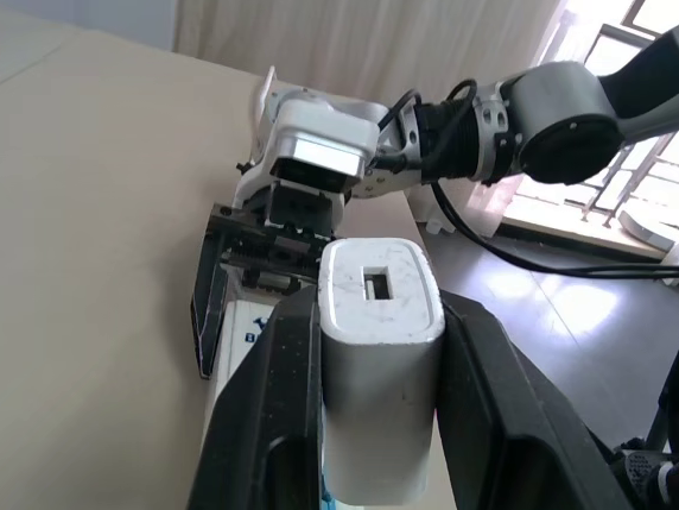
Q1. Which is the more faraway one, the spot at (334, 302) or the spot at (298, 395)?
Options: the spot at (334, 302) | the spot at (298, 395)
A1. the spot at (334, 302)

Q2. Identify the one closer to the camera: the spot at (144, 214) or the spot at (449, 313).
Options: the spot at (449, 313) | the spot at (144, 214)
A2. the spot at (449, 313)

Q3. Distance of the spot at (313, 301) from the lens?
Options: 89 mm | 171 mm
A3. 89 mm

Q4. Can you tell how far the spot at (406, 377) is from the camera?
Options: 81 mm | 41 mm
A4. 81 mm

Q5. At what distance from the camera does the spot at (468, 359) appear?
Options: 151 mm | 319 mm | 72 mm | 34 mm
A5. 72 mm

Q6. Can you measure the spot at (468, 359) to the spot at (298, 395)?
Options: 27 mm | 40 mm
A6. 27 mm

